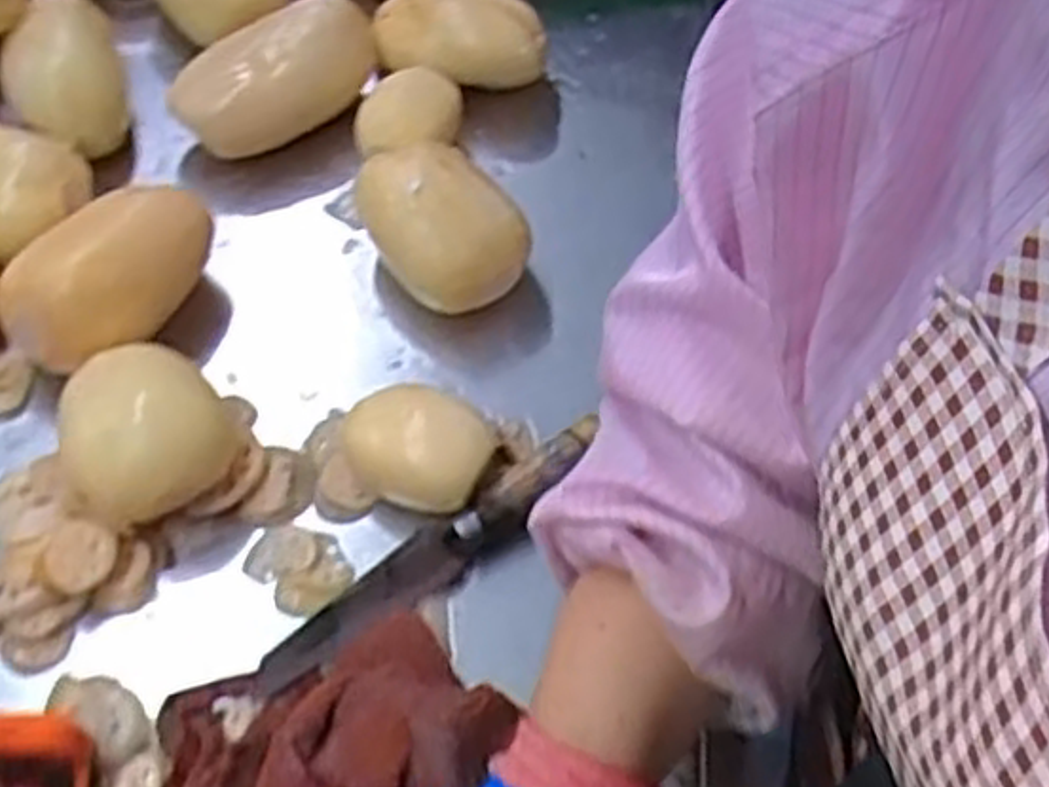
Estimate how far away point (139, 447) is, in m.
0.58
